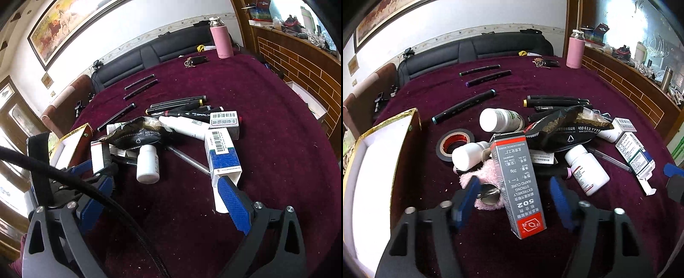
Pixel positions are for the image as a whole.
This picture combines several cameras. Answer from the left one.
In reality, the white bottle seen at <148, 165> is 3 centimeters wide.
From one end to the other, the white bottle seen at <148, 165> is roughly 6 centimeters.
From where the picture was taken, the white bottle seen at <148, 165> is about 19 centimeters away.
